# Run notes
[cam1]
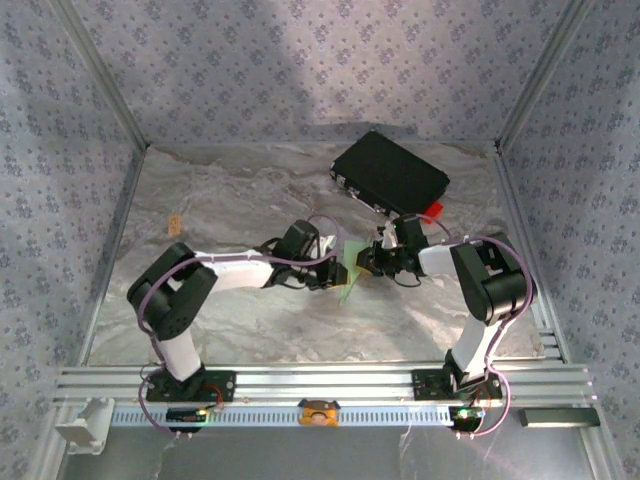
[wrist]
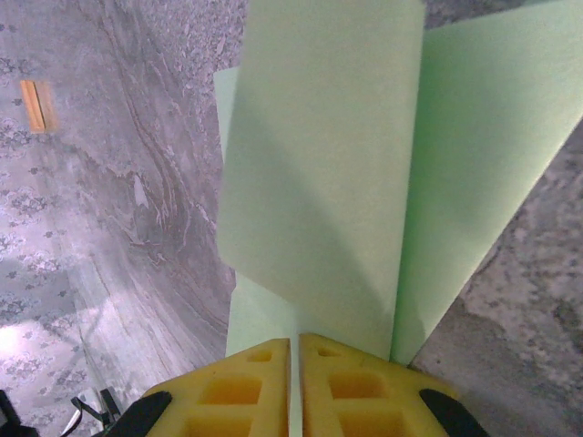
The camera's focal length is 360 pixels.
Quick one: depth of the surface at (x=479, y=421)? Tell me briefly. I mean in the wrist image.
Estimated at 6.3 cm.
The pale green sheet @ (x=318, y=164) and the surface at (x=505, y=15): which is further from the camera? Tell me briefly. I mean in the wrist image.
The pale green sheet @ (x=318, y=164), I'd say.
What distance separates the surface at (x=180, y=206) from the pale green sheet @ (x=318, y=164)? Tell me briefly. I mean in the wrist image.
Best guess: 9.2 cm.
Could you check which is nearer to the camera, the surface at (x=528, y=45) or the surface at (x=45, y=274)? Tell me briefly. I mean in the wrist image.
It looks like the surface at (x=528, y=45) is nearer.
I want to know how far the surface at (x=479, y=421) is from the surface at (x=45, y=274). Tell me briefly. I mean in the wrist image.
75.5 cm or so.
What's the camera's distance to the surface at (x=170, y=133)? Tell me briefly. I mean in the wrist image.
Roughly 14.3 cm.
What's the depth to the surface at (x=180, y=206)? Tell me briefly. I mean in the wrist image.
That's 15.1 cm.
